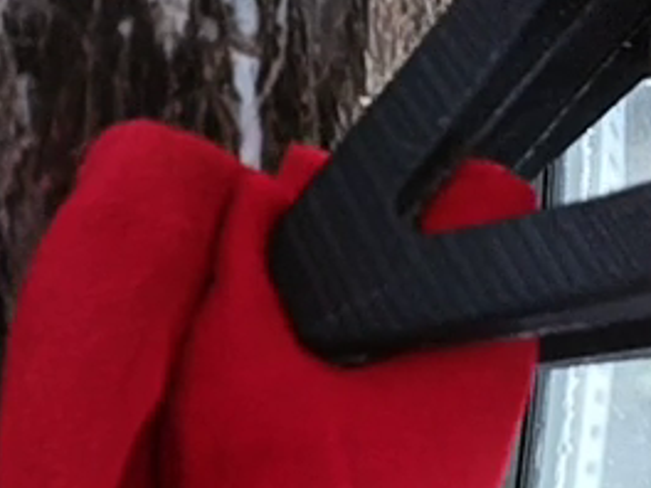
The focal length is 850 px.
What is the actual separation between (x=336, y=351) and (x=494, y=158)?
0.028m

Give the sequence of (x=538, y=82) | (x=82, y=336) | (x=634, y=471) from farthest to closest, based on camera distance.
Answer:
(x=634, y=471)
(x=538, y=82)
(x=82, y=336)

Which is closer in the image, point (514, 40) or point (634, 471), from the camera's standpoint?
point (514, 40)

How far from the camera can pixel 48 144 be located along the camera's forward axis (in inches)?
2.84

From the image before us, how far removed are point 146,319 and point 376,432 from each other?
0.92 inches

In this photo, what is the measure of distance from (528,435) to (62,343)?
158mm

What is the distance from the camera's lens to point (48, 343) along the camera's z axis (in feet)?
0.219

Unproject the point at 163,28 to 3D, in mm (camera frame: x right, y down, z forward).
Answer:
(-17, -23, 86)

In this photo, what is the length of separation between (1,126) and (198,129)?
0.027 meters

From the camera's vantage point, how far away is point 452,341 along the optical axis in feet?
0.257

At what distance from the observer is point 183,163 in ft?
0.255

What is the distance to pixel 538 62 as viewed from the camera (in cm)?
8.7

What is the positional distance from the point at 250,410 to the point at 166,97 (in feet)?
0.110

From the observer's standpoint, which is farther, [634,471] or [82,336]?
[634,471]

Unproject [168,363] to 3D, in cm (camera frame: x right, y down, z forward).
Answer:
(-1.4, 1.1, 7.4)

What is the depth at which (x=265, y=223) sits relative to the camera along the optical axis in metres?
0.082

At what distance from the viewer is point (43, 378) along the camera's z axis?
66mm

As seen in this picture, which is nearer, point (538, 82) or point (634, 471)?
point (538, 82)

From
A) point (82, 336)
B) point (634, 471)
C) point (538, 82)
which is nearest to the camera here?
point (82, 336)

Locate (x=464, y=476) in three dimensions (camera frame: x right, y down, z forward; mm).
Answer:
(13, 22, 78)

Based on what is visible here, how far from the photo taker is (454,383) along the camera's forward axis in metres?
0.081

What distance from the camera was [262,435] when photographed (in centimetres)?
7.4
